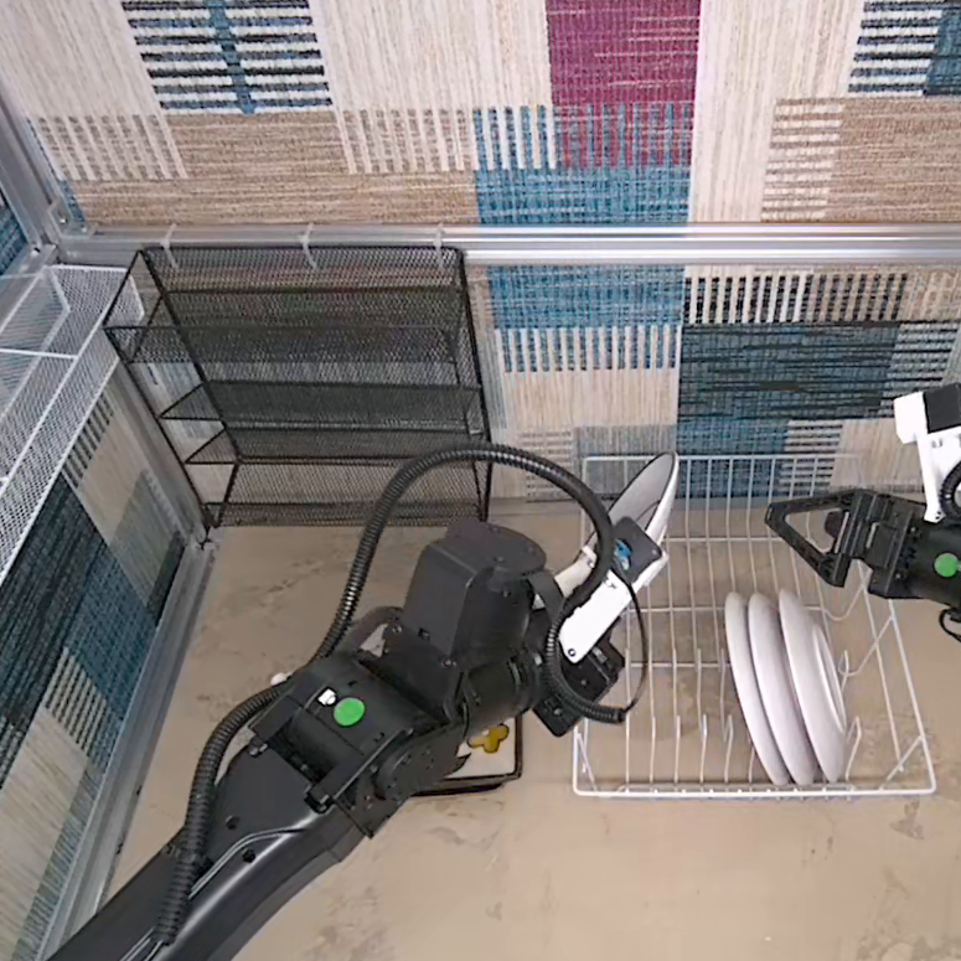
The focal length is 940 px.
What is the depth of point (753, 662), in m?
0.856
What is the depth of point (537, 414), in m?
1.160
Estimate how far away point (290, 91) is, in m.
0.848
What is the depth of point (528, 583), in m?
0.500
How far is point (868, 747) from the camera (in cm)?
100.7
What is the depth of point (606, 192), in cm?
93.8
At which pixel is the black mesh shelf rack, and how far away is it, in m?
(298, 385), 1.117 m
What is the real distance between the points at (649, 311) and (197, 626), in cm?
64.7
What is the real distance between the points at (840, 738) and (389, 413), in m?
0.661
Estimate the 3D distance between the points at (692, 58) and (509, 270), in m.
0.284
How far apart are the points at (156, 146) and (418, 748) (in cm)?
73.2
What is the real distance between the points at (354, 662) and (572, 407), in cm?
69.6
